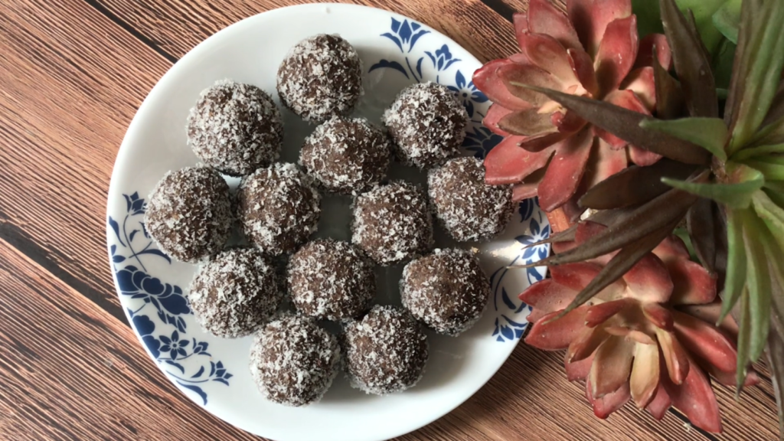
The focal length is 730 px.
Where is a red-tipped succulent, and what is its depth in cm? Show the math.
Pixel: (640, 332)
Endpoints: (531, 285), (755, 381)
Size in pixels = √((755 − 531)² + (381 − 285)²) = 244 px
Actual size ≈ 7.8 cm
Depth = focal length × actual size ÷ size in pixels = 730 × 7.8 ÷ 244 = 23.3 cm
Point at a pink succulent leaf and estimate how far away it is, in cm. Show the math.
Pixel: (565, 170)
Endpoints: (545, 210), (586, 130)
Size in pixels = √((586 − 545)² + (210 − 130)²) = 90 px
Actual size ≈ 3.0 cm
Depth = focal length × actual size ÷ size in pixels = 730 × 3.0 ÷ 90 = 24.3 cm
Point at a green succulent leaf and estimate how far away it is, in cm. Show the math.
Pixel: (626, 126)
Endpoints: (514, 83), (708, 161)
Size in pixels = √((708 − 514)² + (161 − 83)²) = 209 px
Actual size ≈ 5.9 cm
Depth = focal length × actual size ÷ size in pixels = 730 × 5.9 ÷ 209 = 20.6 cm
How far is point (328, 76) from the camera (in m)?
0.32
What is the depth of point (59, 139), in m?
0.36
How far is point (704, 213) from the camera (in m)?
0.23
